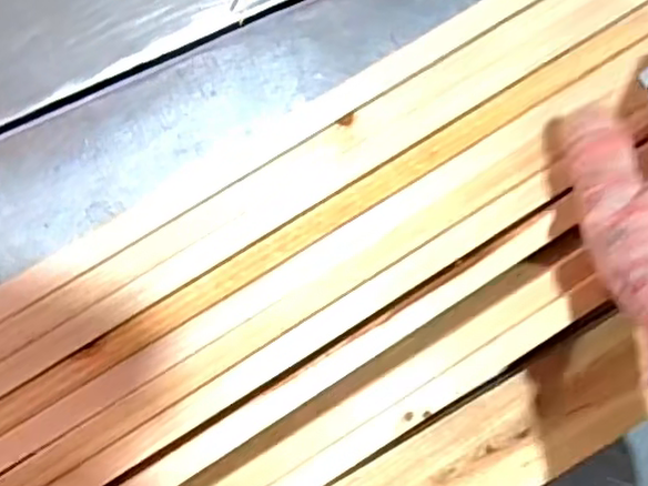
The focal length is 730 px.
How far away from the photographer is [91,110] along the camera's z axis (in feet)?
1.31

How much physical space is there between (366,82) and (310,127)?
0.117 feet

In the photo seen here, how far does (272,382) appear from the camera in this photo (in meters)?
0.35

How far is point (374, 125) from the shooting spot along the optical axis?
37.4 centimetres

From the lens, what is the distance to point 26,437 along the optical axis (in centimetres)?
32.4

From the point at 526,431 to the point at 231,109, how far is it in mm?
244

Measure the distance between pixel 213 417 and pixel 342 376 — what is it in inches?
2.56

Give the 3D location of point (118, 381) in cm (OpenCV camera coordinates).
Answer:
(-9.9, 6.6, 33.6)

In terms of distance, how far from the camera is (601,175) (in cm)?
36.3

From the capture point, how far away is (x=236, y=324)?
1.158 ft

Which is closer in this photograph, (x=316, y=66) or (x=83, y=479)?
(x=83, y=479)

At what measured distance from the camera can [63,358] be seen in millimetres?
333

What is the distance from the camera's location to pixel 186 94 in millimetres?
414

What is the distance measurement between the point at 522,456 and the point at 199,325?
197 mm

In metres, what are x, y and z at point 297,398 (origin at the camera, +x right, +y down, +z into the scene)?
(-0.014, 0.075, 0.350)

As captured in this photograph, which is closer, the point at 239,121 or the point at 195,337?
the point at 195,337

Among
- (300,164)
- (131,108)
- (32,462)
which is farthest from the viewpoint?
(131,108)

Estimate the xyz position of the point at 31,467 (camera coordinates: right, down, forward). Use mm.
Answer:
(-137, 105, 323)

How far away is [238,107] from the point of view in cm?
42.2

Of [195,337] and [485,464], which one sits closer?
[195,337]

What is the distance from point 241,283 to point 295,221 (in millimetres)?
41

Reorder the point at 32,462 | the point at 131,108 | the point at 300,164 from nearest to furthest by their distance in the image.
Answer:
the point at 32,462
the point at 300,164
the point at 131,108

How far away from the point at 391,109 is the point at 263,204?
0.08 m
